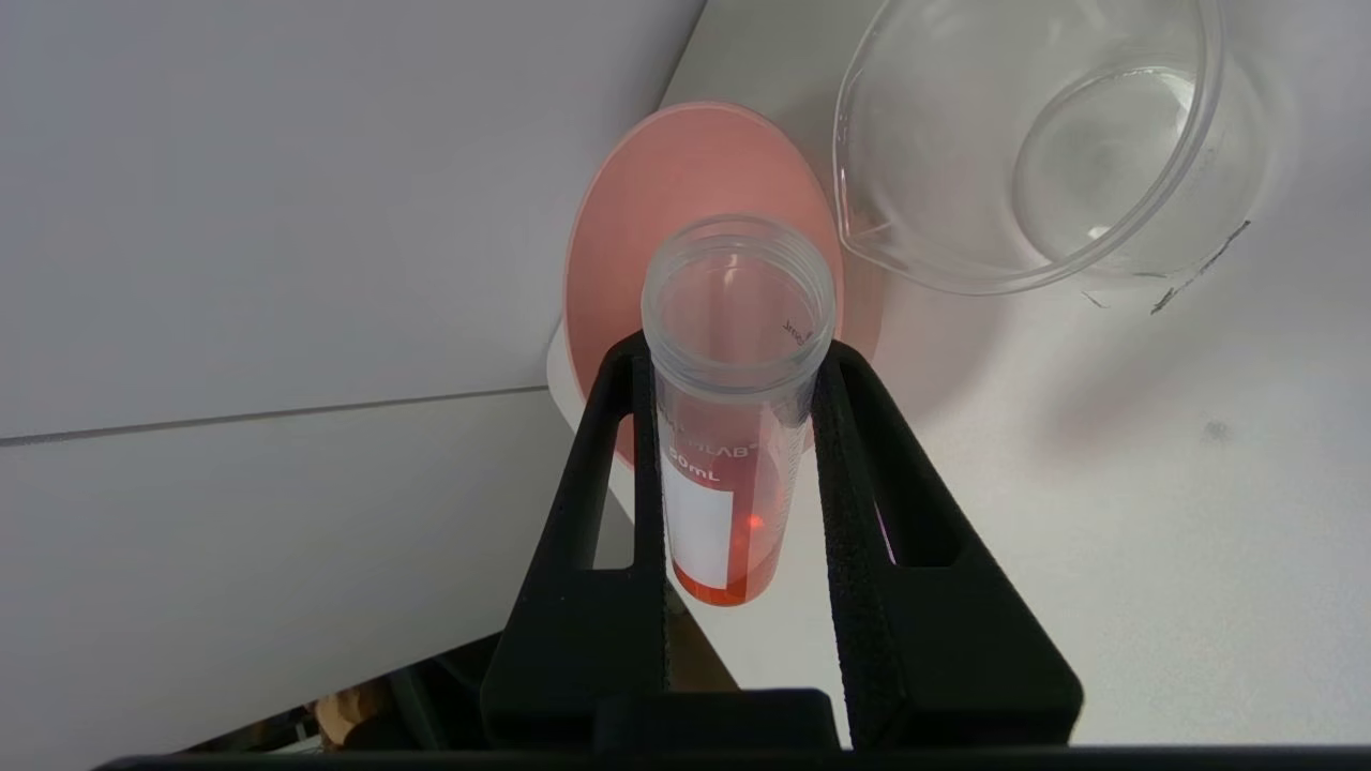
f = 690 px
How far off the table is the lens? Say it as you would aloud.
Twenty-six centimetres
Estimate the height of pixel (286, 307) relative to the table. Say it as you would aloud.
Seventeen centimetres
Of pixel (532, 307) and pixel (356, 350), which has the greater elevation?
Pixel (356, 350)
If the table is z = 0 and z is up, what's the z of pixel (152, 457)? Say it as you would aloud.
Twenty-two centimetres
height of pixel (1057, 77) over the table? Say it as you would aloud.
Zero centimetres
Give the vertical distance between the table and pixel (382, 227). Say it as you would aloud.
Thirteen centimetres
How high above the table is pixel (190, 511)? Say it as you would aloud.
Twenty centimetres
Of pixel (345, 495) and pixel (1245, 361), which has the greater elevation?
Pixel (345, 495)
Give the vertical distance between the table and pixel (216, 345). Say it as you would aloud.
Nineteen centimetres
